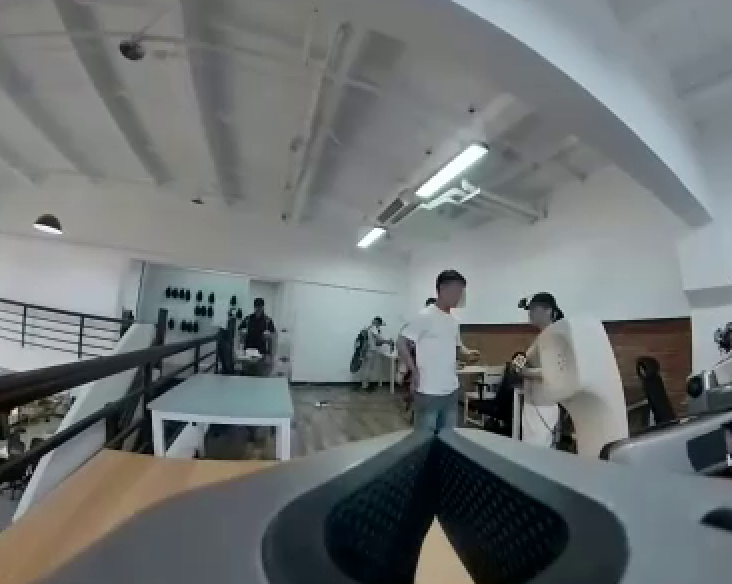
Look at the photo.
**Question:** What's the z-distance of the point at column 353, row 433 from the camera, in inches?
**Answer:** The depth is 134.8 in.

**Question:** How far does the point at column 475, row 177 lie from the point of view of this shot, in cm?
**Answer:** Approximately 342.3 cm.

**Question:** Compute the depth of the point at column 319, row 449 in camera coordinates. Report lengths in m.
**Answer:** Looks like 2.911 m.

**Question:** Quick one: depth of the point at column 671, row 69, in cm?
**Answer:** Its depth is about 124.3 cm.

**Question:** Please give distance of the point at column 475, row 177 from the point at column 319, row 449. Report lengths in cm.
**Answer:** ~358.1 cm

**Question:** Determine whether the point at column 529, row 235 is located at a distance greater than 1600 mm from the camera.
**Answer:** Yes

